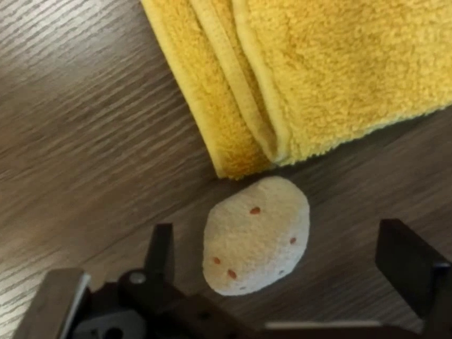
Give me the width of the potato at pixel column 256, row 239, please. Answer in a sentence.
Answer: The potato at pixel column 256, row 239 is roughly 0.052 m across.
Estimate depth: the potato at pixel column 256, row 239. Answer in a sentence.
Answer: The distance from the camera to the potato at pixel column 256, row 239 comes out to 0.156 m.
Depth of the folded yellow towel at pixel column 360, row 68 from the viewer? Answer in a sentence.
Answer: The folded yellow towel at pixel column 360, row 68 appears at a camera distance of 0.155 m.
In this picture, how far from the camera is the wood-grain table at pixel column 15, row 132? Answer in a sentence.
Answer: In camera coordinates, the wood-grain table at pixel column 15, row 132 has a depth of 0.173 m.
